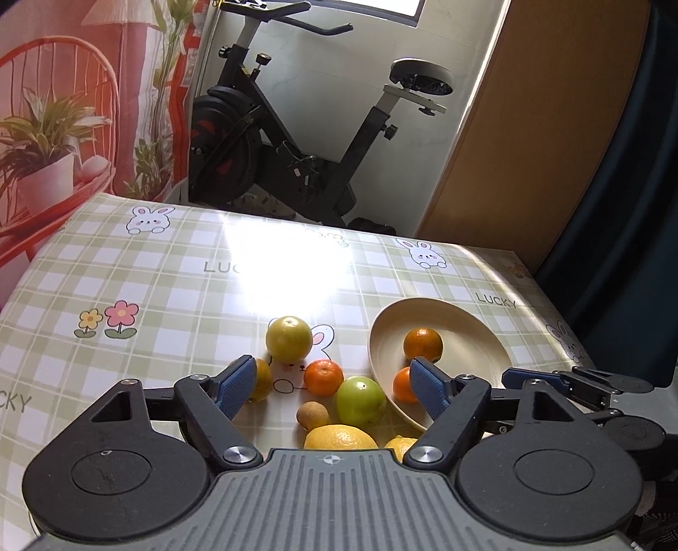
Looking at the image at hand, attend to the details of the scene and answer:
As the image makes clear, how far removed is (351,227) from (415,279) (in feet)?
2.953

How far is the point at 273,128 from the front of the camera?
0.993m

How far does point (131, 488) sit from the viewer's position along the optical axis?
0.043 metres

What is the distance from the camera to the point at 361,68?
101.9 centimetres

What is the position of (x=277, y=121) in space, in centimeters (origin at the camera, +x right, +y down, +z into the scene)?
(-18.9, -57.0, 97.8)

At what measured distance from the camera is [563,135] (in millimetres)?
460

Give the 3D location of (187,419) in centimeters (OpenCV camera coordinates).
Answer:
(-3.9, 3.6, 7.5)

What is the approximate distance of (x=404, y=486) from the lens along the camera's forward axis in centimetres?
5.1

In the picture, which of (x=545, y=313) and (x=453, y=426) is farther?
(x=545, y=313)

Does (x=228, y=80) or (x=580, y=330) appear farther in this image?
(x=228, y=80)

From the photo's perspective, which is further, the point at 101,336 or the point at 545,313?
the point at 545,313

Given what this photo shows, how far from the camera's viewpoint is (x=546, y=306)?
0.510m

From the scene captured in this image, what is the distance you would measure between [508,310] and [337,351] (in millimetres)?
317

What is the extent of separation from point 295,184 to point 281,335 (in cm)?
93.9

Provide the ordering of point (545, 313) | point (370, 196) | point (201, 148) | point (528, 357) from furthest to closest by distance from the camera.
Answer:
point (370, 196)
point (201, 148)
point (545, 313)
point (528, 357)

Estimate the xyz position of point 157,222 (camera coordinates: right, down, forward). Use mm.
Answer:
(-261, -96, 416)

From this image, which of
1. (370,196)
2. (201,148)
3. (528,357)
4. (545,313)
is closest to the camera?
(528,357)

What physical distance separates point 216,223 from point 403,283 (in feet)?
0.949

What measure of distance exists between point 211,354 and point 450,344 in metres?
0.278

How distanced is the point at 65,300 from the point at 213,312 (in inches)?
7.48

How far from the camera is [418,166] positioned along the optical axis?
1.208 m

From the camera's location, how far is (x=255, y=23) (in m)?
0.775

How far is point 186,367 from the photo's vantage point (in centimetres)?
27.1
